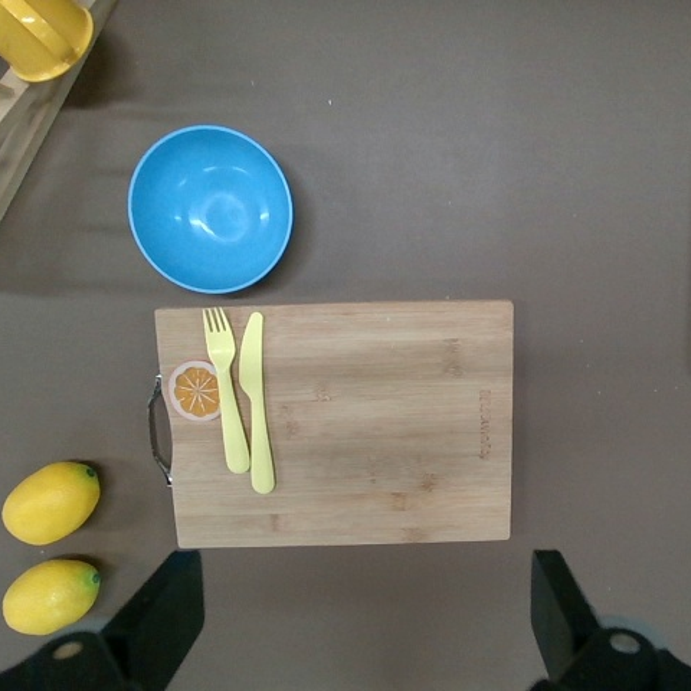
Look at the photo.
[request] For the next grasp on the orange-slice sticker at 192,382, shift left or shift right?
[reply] Left.
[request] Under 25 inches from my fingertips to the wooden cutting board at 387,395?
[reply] Yes.
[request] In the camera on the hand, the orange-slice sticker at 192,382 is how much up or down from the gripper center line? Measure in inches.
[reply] Up: 0.1 inches.
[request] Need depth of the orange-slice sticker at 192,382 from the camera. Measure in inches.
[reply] Approximately 20.6 inches.
